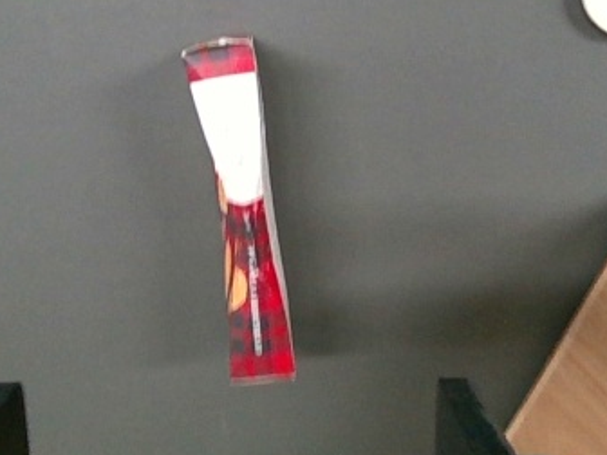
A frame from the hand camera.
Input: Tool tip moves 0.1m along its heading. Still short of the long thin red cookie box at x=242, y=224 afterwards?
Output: Yes.
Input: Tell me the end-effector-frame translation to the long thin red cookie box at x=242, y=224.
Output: Left by 0.007m, down by 0.025m and forward by 0.245m.
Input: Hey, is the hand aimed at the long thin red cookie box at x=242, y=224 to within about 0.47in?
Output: No.
